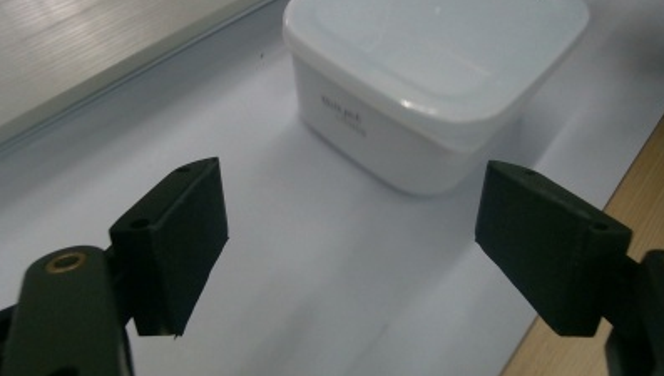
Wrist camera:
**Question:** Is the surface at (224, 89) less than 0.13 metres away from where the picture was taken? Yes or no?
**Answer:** no

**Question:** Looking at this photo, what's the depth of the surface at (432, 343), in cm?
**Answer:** 15.2 centimetres

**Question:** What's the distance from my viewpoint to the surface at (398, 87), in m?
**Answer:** 0.137 metres

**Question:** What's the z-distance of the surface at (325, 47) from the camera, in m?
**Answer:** 0.150 metres

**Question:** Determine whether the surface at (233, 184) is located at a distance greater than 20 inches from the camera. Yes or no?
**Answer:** no

